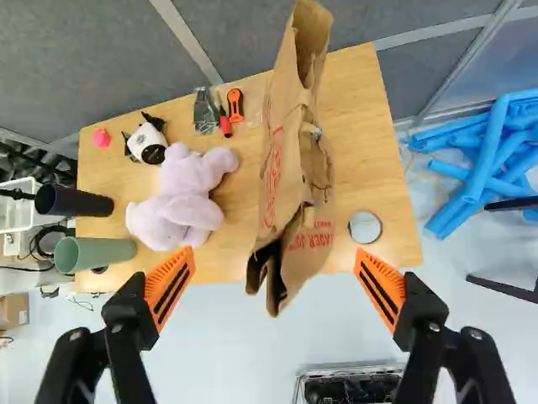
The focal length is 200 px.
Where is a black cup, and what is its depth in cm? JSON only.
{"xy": [74, 200], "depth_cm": 54.7}
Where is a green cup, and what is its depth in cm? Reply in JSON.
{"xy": [95, 253], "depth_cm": 50.5}
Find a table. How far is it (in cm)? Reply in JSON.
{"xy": [373, 127], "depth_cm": 52.1}
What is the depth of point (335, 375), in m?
1.03
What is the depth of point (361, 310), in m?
1.11
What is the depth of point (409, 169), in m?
1.15
